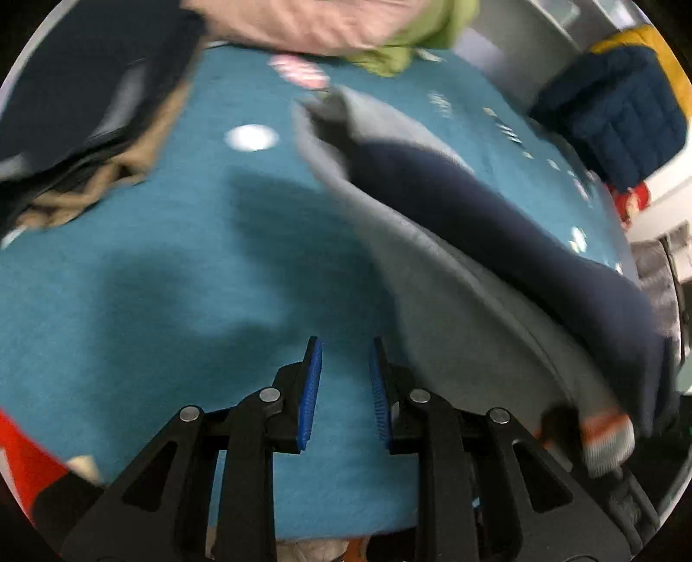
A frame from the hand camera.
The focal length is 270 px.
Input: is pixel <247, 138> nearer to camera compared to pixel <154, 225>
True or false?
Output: false
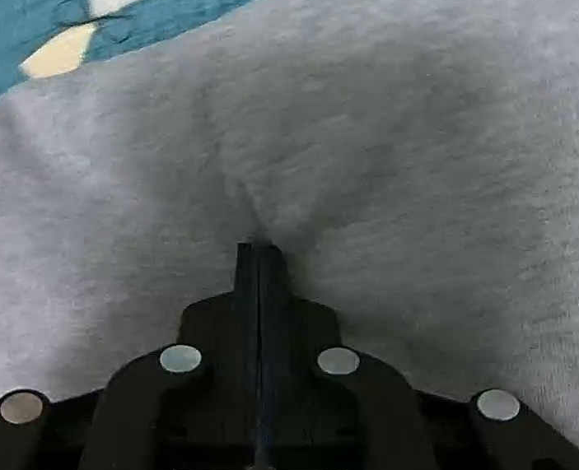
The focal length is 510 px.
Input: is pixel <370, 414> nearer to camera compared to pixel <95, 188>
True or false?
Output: true
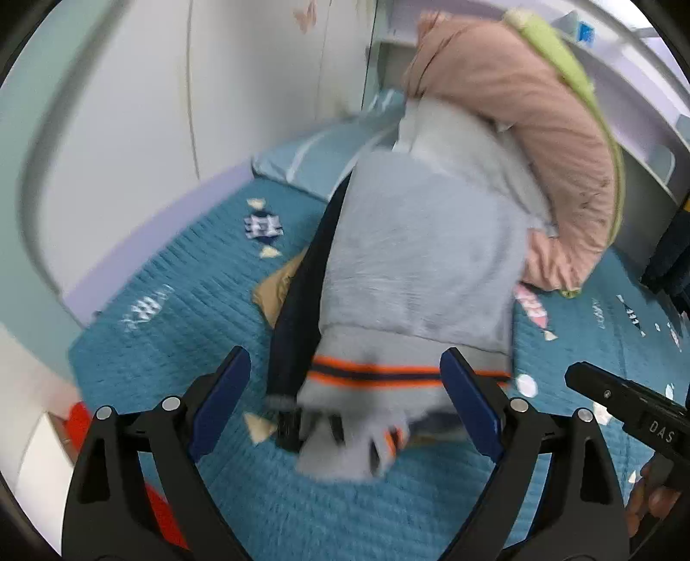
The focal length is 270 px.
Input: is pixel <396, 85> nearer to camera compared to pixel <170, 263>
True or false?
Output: false
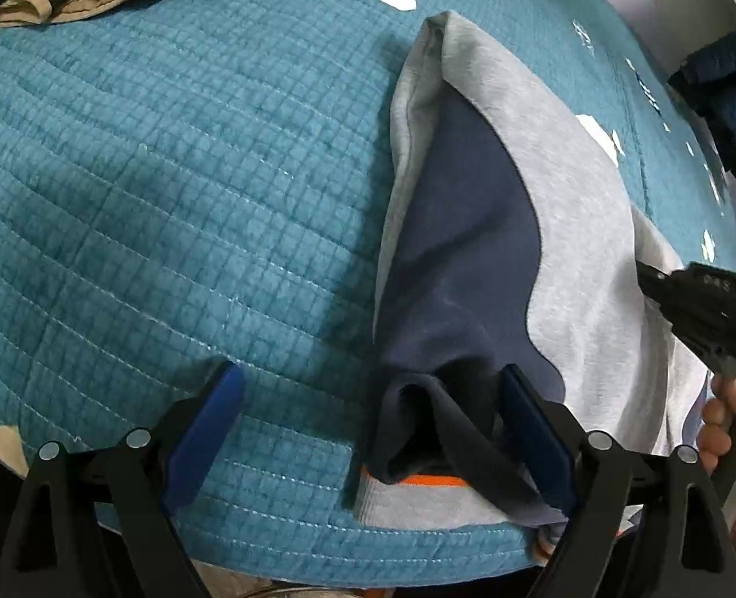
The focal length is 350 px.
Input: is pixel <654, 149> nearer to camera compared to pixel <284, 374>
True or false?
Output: false
